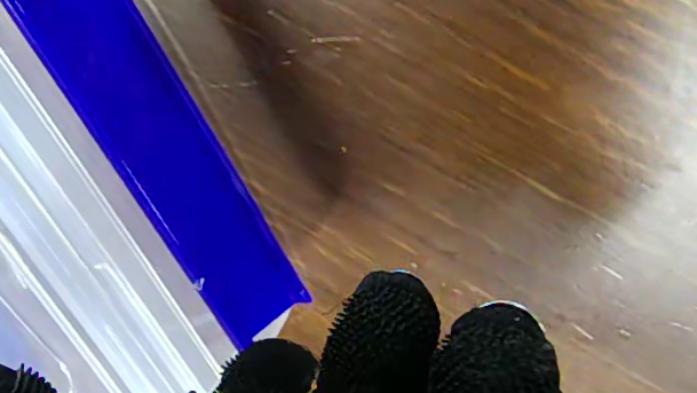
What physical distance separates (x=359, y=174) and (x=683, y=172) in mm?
74

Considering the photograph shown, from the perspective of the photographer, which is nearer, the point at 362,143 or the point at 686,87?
the point at 686,87

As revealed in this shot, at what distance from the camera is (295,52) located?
0.165m

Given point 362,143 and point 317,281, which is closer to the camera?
point 362,143

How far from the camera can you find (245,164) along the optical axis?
0.610 ft

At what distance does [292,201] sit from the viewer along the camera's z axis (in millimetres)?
187

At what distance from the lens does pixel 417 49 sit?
6.14 inches

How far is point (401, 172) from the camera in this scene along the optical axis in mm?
171

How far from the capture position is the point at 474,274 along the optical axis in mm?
178

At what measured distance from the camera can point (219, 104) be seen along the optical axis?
18.0 cm

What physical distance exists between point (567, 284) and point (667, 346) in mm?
30

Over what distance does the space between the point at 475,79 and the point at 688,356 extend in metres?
0.090

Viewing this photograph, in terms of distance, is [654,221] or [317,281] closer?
[654,221]

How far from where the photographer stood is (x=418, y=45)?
155 mm

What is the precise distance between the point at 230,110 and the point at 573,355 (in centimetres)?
11.8

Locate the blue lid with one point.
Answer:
(111, 92)

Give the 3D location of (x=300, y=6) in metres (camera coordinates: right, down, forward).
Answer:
(-0.013, -0.045, 0.160)

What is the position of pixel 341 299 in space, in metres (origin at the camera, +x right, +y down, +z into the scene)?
(-0.003, 0.033, 0.198)
